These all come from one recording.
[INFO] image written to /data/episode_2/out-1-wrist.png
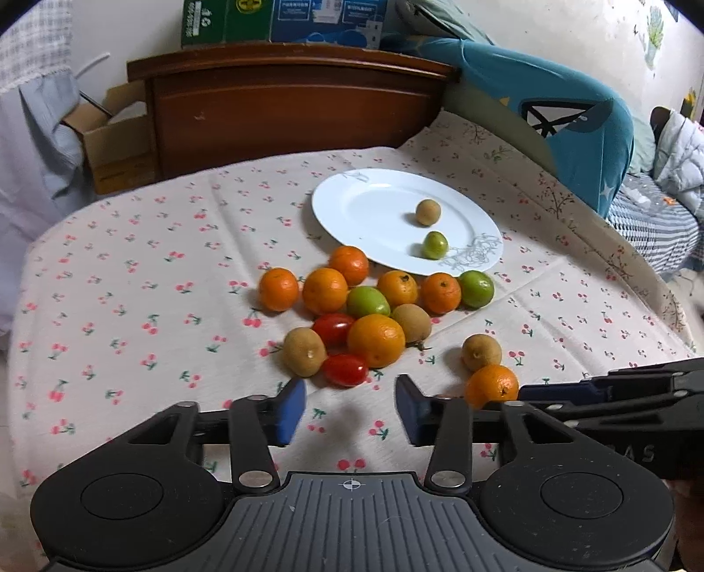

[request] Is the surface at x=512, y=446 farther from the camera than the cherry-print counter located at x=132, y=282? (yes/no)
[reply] no
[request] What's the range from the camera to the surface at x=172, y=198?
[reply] 31.6 cm
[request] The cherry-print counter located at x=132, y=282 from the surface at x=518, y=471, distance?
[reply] 27.9 cm
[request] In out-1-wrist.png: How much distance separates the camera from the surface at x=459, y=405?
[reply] 9.8 cm
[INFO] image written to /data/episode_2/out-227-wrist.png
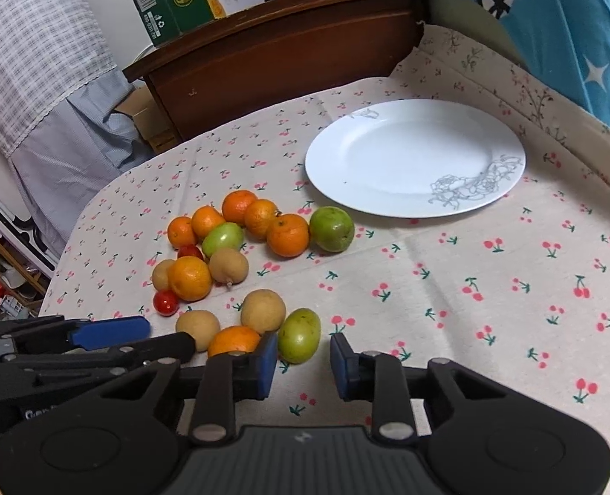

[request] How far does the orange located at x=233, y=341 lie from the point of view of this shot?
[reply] 16.0 cm
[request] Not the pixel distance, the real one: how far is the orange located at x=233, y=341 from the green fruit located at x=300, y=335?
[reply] 3.6 cm
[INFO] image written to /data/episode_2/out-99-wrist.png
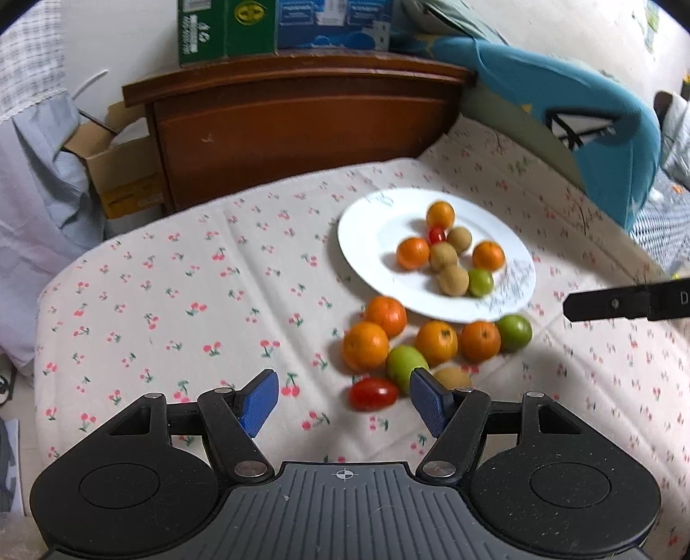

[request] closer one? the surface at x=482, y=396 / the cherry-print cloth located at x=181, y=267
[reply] the surface at x=482, y=396
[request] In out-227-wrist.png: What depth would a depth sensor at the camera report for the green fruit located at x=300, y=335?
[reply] 16.2 cm
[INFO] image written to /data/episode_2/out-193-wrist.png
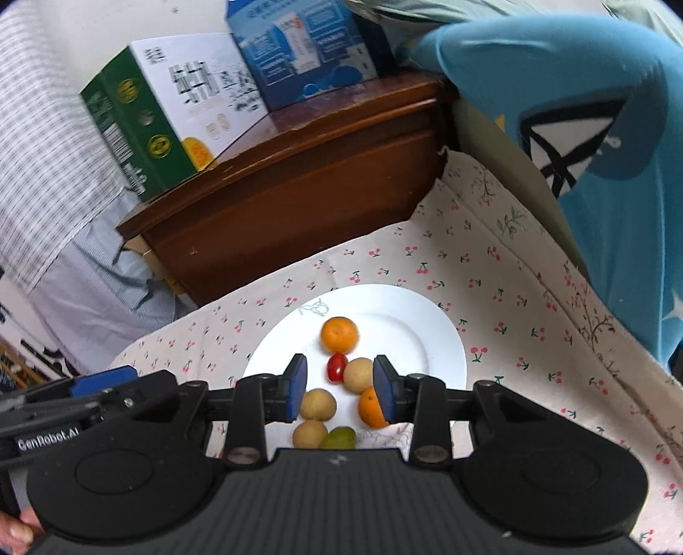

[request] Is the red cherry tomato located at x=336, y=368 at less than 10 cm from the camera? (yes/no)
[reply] no
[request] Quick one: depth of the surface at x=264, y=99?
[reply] 54.1 cm
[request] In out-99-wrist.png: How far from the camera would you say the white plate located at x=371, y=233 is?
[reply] 31.7 cm
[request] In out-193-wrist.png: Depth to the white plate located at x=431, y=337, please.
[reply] 25.8 cm
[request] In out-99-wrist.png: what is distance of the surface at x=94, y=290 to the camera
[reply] 24.6 cm
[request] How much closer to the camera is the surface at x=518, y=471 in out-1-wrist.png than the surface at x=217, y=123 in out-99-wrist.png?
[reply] 27.4 cm
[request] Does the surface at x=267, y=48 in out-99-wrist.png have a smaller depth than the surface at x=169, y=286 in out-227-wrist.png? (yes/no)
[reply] no
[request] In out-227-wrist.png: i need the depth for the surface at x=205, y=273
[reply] 21.9 cm
